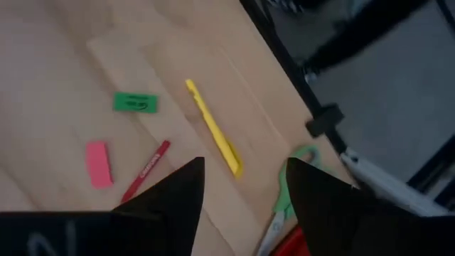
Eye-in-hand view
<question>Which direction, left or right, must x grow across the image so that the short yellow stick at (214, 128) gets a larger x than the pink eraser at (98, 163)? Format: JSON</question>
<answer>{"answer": "right"}</answer>
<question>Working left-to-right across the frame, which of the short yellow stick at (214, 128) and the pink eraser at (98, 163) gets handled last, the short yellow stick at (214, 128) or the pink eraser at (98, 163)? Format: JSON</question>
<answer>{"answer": "the short yellow stick"}</answer>
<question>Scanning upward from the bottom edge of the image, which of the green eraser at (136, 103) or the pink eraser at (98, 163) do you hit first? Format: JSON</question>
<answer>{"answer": "the pink eraser"}</answer>
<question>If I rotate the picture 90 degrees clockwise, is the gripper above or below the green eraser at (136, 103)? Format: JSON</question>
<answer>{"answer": "below"}</answer>
